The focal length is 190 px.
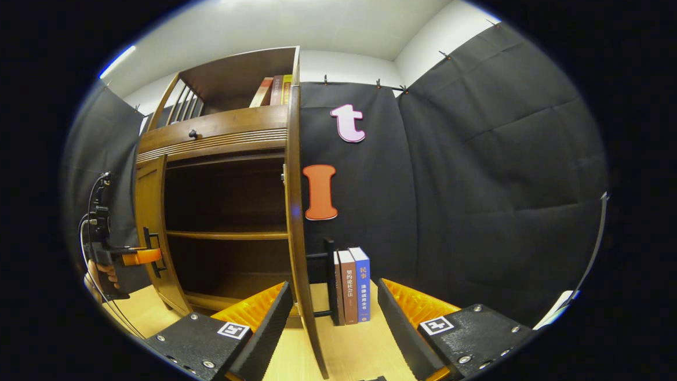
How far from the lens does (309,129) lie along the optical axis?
106.7 centimetres

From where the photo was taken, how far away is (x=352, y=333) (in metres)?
0.43

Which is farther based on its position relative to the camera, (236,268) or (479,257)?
(236,268)

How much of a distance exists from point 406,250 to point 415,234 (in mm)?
122

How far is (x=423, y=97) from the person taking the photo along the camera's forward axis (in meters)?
1.00

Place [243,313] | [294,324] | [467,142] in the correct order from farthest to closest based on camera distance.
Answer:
[467,142]
[294,324]
[243,313]

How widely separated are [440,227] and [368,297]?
62.5cm

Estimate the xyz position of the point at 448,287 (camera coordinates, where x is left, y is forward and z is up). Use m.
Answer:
(-0.611, 0.742, -0.585)

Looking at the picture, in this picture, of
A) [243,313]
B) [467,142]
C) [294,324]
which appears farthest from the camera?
[467,142]

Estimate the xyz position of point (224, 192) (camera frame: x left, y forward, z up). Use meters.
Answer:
(0.552, 0.776, -0.005)

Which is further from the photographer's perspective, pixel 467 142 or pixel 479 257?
pixel 467 142

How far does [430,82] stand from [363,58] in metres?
1.55

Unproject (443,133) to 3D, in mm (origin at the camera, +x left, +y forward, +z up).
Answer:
(-595, 887, 366)

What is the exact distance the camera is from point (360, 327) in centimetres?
46.7

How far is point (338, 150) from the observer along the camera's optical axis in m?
1.07

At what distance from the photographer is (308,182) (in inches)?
40.21

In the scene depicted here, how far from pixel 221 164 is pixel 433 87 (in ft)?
4.05

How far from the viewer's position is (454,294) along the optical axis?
0.69 metres

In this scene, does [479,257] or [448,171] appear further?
[448,171]

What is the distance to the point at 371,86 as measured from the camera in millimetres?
1212

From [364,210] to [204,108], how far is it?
122.4 cm

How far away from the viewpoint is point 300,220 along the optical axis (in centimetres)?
16.6

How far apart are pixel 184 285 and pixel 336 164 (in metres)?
1.08
